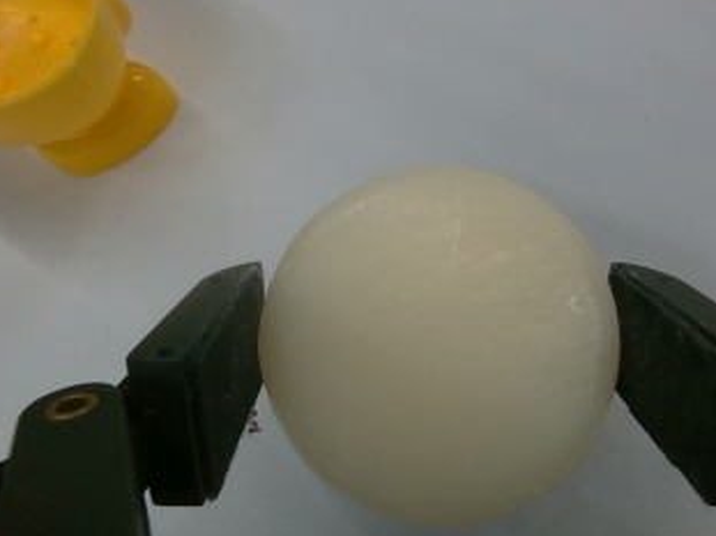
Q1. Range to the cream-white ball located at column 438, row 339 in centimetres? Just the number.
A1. 7.6

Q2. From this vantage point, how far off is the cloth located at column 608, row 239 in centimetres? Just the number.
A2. No cloth in this image.

